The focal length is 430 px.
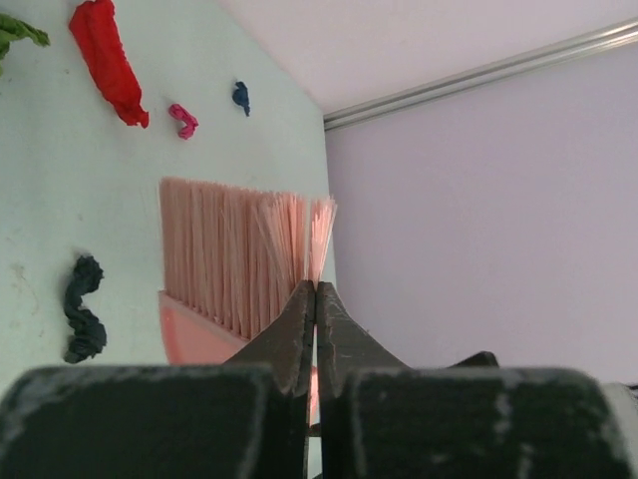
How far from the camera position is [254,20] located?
2.228 ft

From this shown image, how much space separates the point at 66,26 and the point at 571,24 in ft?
2.55

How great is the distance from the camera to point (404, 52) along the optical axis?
77.8 cm

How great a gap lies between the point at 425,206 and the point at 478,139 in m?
0.17

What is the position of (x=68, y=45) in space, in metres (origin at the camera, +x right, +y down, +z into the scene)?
(-0.232, -0.180, 0.396)

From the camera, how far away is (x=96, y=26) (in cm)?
39.4

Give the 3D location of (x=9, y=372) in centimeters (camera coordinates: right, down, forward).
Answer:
(-22.2, 9.6, 30.6)

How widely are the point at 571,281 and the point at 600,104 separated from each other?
0.33 metres

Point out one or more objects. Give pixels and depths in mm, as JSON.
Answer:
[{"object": "brush bristles", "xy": [230, 259], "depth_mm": 174}]

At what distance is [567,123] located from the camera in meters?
0.78

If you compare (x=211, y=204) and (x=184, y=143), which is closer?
(x=211, y=204)

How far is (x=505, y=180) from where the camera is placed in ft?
2.64

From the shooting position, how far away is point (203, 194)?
182 millimetres

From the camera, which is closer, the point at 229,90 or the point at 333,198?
the point at 229,90

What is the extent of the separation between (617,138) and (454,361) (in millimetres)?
488

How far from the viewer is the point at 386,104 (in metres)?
0.93

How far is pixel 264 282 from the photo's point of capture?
16.2 cm

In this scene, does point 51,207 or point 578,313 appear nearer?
point 51,207
